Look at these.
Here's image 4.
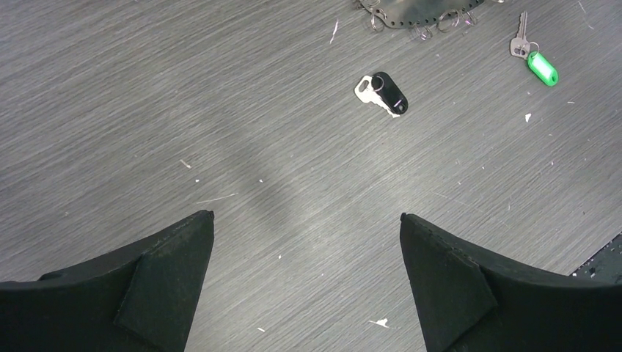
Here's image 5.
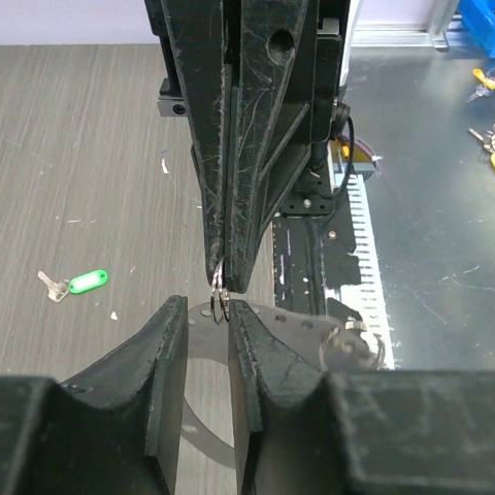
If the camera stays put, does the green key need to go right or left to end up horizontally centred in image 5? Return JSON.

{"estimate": "right"}

